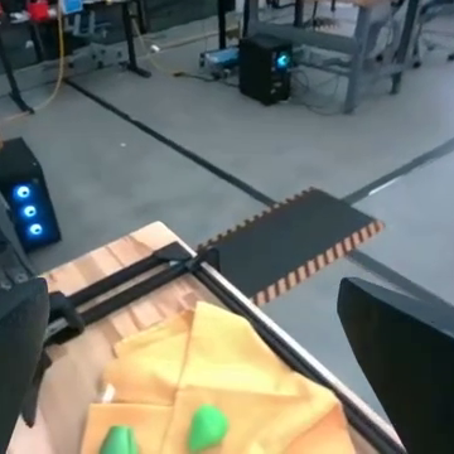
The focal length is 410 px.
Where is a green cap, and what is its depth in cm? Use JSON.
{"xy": [209, 421], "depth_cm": 54.1}
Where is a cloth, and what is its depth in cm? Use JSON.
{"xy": [198, 361], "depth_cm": 65.4}
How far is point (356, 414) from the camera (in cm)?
56.2
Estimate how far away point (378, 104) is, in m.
3.293
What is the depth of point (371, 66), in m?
3.267
